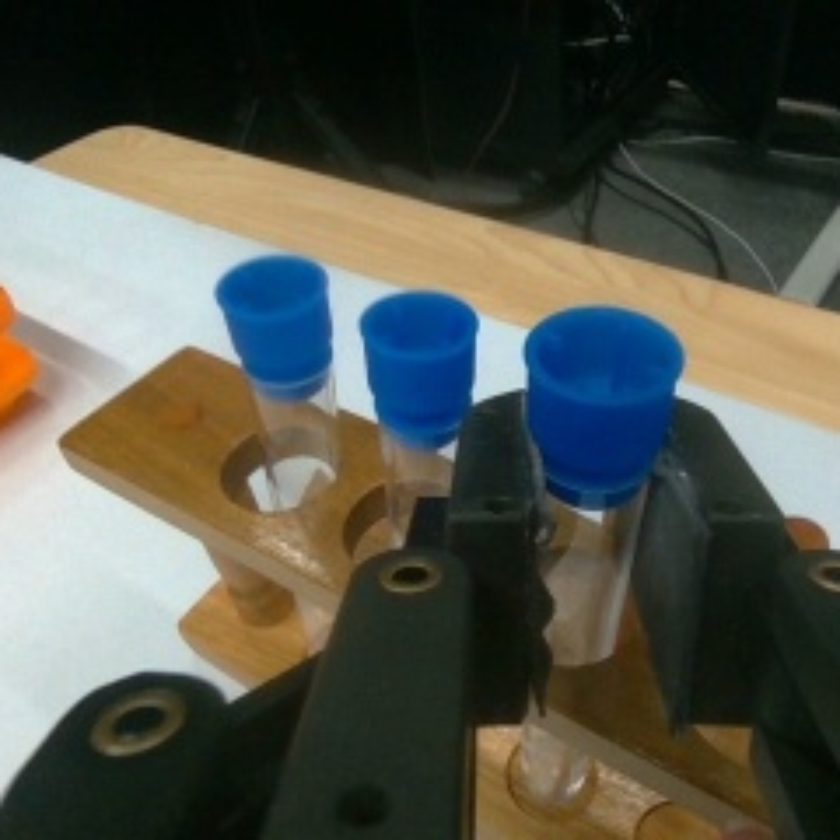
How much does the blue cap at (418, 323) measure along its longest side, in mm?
~22 millimeters
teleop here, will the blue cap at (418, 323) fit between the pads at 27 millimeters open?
Yes
